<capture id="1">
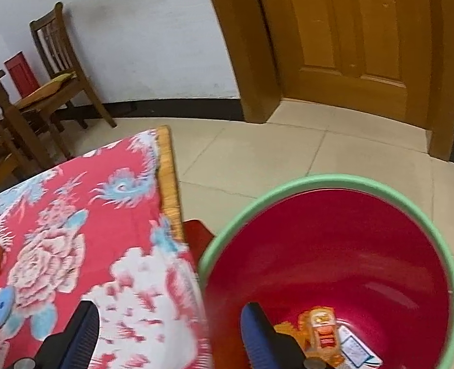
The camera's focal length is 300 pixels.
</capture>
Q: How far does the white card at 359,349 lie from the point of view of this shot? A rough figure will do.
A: 35 cm
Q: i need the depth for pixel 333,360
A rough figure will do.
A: 34 cm
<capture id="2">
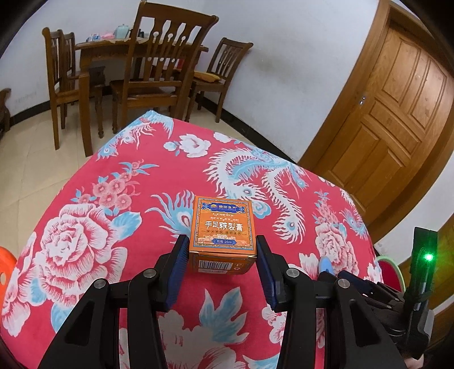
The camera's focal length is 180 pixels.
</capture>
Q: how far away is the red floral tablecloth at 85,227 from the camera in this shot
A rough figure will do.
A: 14 cm
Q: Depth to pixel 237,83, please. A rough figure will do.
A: 150 cm
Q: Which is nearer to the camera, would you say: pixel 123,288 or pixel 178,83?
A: pixel 123,288
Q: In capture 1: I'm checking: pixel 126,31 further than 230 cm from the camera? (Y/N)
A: N
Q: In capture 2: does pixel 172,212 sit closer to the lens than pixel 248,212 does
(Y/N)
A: N
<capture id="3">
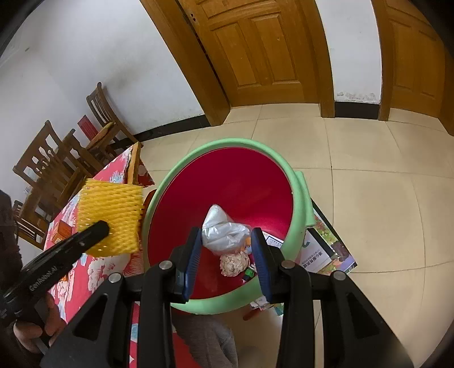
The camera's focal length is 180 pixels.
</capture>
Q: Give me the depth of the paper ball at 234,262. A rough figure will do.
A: 37 cm
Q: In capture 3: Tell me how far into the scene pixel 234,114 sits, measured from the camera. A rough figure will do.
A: 141 cm
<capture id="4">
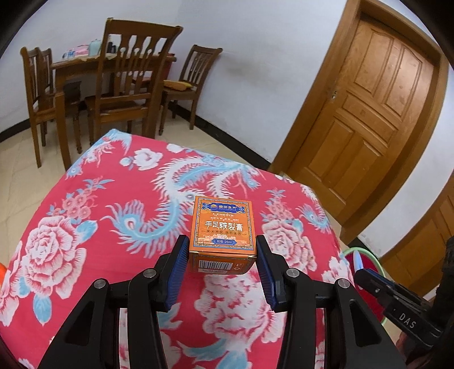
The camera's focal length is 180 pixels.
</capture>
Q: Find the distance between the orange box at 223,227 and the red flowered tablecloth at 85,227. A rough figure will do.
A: 19 cm
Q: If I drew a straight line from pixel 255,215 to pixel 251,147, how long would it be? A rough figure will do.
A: 133 cm
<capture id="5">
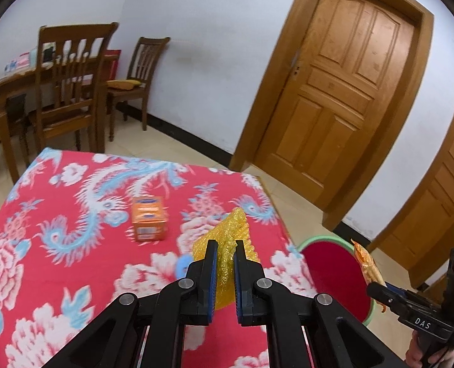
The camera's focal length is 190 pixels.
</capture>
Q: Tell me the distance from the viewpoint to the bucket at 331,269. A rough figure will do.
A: 43 cm
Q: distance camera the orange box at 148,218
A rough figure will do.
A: 23 cm
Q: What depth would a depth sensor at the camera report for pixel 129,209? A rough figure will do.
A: 28 cm
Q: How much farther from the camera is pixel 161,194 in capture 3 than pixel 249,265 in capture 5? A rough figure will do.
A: 20 cm
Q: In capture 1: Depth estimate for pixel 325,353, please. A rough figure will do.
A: 34 cm
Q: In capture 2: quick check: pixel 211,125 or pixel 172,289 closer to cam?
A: pixel 172,289
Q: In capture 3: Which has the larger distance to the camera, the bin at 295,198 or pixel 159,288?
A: the bin at 295,198
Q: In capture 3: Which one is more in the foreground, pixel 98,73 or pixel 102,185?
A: pixel 102,185
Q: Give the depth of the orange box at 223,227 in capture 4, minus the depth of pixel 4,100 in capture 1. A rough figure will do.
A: -93 cm
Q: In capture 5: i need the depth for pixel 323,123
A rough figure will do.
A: 130 cm
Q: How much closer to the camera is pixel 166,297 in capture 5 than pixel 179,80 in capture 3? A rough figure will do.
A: 106 cm
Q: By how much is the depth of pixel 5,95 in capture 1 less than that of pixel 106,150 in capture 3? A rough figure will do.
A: 74 cm
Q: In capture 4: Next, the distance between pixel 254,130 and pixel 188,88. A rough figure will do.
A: 79 cm
